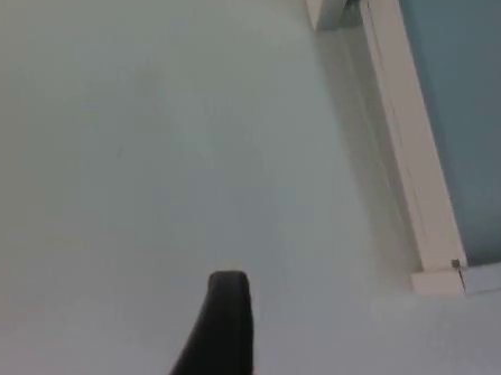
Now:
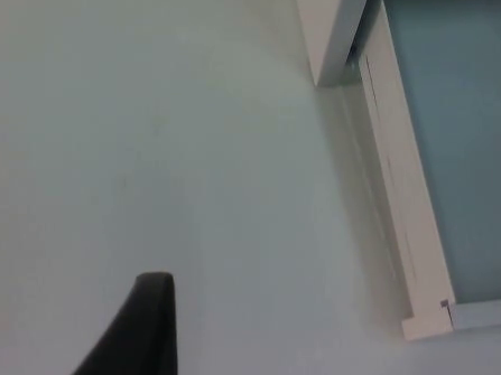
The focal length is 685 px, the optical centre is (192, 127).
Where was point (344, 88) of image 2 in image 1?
[345, 32]
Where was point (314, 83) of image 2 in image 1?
[313, 27]
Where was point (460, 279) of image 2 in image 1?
[470, 228]
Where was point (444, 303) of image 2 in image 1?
[455, 264]
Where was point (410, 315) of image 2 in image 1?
[420, 268]
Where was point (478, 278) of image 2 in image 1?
[489, 225]
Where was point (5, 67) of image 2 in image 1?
out of view
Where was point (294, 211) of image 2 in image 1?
[297, 167]
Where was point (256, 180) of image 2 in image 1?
[256, 138]
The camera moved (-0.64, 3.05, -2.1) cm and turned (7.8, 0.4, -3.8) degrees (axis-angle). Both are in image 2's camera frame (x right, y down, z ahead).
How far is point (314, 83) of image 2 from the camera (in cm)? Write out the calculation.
Same point in image 1: (313, 27)
Lens distortion: small
Without the rotation = (313, 27) rotated by (-7.8, -0.4, 3.8) degrees = (310, 129)
Parallax in y = 129 - 83 = 46 px
Pixels from centre = 129 - 127 = 2 px
Depth = (focal length * move down - pixels from centre * move ahead) / parallax = (685 * 3.05 - 2 * (-2.1)) / 46 = (2089.25 - (-4.2)) / 46 = 2093.45 / 46 = 45.5 cm
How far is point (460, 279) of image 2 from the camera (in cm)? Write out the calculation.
Same point in image 1: (470, 228)
Lens distortion: small
Without the rotation = (470, 228) rotated by (-7.8, -0.4, 3.8) degrees = (463, 344)
Parallax in y = 344 - 279 = 65 px
Pixels from centre = 344 - 127 = 217 px
Depth = (focal length * move down - pixels from centre * move ahead) / parallax = (685 * 3.05 - 217 * (-2.1)) / 65 = (2089.25 - (-455.7)) / 65 = 2544.95 / 65 = 39.2 cm
